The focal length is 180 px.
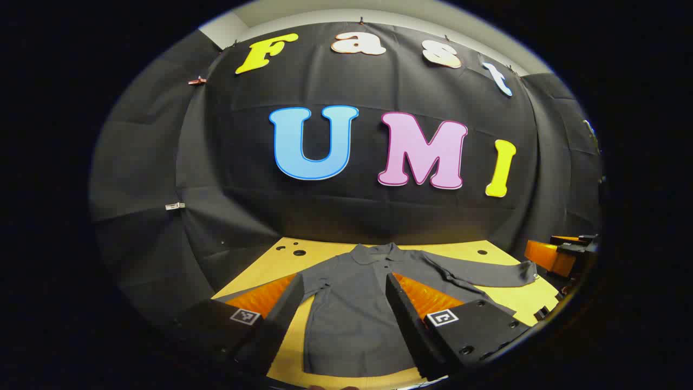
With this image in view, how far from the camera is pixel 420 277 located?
0.442 meters

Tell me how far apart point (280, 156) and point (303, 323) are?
0.612m

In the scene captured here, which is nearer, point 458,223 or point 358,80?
point 358,80

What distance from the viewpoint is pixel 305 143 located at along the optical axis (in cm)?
58.5

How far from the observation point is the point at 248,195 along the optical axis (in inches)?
26.86

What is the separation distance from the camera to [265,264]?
1.820 feet

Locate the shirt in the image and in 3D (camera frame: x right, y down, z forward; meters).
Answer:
(351,304), at (0.013, 0.297, 0.362)

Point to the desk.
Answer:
[503, 295]

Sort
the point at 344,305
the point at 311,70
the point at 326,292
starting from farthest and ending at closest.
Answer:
the point at 311,70
the point at 326,292
the point at 344,305

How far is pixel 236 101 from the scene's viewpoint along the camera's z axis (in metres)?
0.528

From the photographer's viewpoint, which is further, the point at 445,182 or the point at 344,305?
the point at 445,182

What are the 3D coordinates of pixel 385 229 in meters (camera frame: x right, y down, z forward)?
(0.164, 0.142, 0.707)

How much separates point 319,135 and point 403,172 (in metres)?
0.335

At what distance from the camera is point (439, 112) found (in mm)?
505

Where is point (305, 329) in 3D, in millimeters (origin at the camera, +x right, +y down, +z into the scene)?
(-92, 327, 275)

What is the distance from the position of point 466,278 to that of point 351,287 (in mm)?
356

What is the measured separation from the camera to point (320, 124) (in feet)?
1.839

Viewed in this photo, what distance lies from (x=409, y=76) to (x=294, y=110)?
18.03 inches

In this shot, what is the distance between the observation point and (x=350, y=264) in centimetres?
56.1
